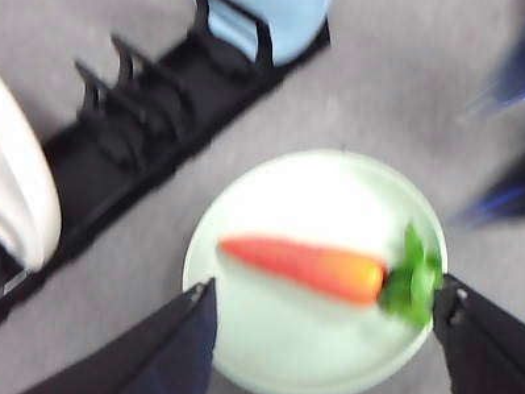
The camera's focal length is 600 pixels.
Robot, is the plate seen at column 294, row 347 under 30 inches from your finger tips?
Yes
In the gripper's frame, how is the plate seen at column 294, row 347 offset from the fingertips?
Left 1.0 inches, down 7.8 inches and forward 9.8 inches
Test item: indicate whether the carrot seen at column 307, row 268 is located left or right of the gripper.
Left
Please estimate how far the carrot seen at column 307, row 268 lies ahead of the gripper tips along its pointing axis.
10.8 inches
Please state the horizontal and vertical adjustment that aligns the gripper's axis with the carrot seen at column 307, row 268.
Left 0.6 inches and down 5.8 inches
